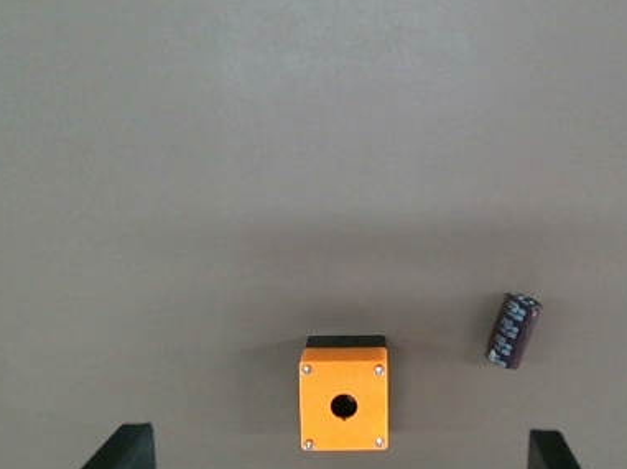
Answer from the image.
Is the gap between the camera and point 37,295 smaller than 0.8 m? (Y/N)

Y.

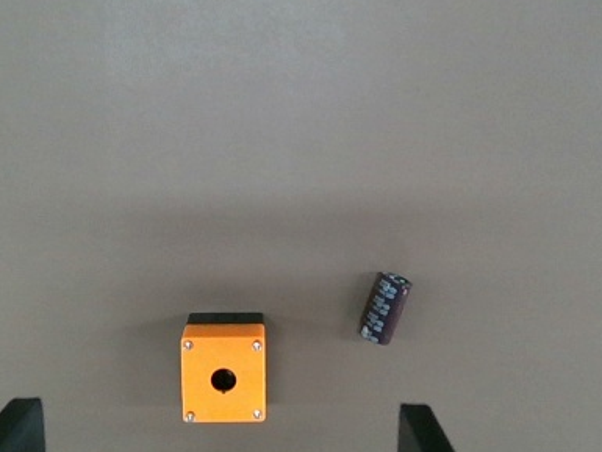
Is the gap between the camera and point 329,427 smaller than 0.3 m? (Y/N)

N.

